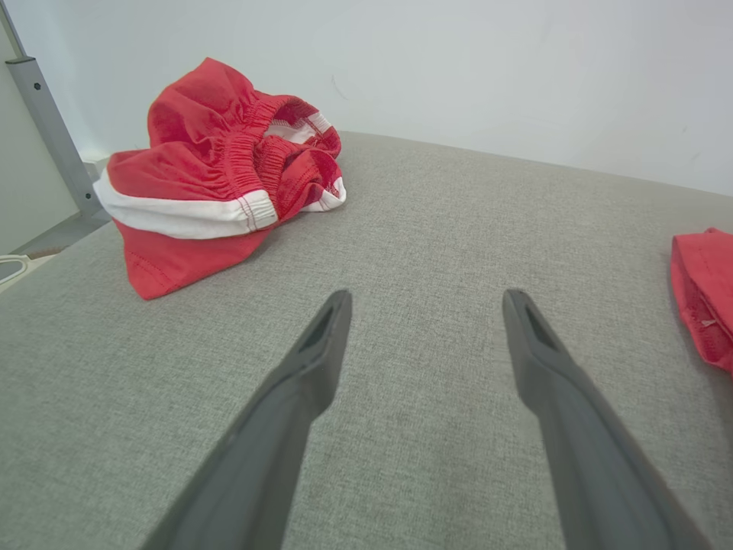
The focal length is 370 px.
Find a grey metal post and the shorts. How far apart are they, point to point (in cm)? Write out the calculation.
Grey metal post: at (48, 130), depth ≈ 63.5 cm
Shorts: at (217, 176), depth ≈ 23.0 cm
Offset in the image plane ≈ 59.4 cm
Depth offset = 63.5 − 23.0 = 40.5 cm
Total distance = √(offset in the image plane² + depth offset²) = √(59.4² + 40.5²) = 71.9 cm
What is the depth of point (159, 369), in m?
0.19
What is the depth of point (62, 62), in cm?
68.0
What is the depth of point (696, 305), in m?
0.22
